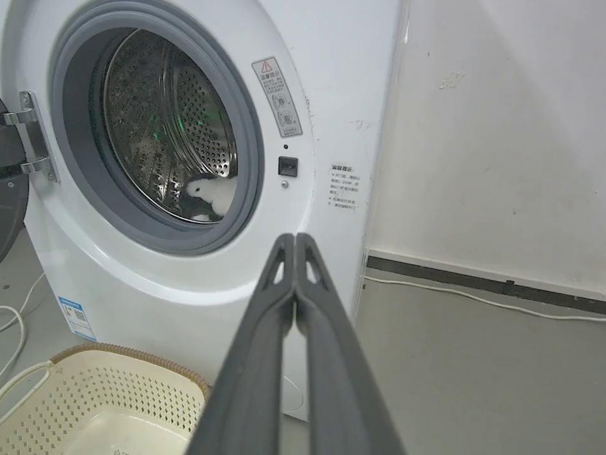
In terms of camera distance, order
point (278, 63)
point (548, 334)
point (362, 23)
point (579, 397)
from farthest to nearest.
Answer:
point (548, 334), point (579, 397), point (278, 63), point (362, 23)

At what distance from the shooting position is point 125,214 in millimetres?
500

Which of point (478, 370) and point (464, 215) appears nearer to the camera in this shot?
point (478, 370)

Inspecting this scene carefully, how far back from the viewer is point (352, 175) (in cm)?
31.8

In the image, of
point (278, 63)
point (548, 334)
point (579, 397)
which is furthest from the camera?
point (548, 334)

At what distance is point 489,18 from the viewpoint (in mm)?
637

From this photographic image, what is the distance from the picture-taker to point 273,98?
1.070 ft

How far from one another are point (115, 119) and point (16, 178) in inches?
6.79

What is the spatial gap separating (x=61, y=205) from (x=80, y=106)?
17.8 centimetres

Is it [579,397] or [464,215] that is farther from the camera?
[464,215]

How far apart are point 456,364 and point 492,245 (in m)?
0.337

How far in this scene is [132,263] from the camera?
20.58 inches

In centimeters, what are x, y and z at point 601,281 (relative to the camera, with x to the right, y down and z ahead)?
(76.4, 13.9, 80.1)

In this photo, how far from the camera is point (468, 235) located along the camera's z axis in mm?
856

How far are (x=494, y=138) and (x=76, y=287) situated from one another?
964 millimetres

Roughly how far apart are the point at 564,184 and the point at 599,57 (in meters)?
0.269

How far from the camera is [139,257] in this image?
20.13 inches

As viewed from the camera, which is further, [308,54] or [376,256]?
[376,256]

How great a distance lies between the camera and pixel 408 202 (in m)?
0.867

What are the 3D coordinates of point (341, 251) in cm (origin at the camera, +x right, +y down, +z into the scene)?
(4.4, 2.7, 36.2)

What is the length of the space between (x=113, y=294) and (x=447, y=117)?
816 millimetres

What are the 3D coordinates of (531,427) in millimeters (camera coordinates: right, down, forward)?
(433, 379, 587)

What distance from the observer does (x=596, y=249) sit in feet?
2.534
